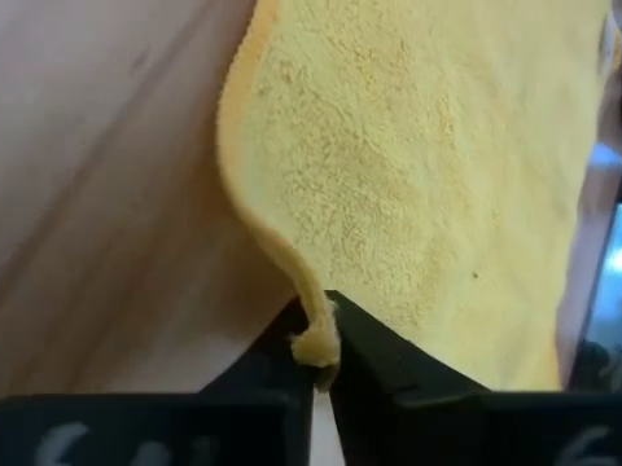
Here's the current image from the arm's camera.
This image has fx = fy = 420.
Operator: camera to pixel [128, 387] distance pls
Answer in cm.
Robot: 8.2 centimeters
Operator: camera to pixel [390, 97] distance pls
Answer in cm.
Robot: 13.9 centimeters
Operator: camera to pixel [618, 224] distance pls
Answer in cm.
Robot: 43.8 centimeters
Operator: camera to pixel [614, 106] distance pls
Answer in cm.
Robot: 38.2 centimeters
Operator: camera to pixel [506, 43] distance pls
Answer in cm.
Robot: 20.0 centimeters
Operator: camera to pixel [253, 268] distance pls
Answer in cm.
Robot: 10.4 centimeters
